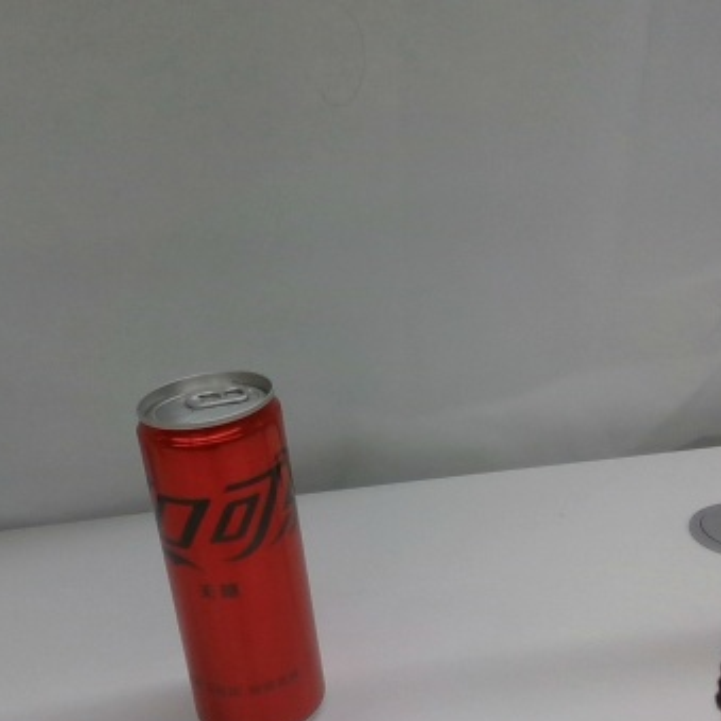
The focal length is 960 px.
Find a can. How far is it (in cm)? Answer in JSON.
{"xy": [235, 554], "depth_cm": 36.0}
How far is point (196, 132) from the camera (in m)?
0.551
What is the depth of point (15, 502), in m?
0.627
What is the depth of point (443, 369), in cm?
61.1
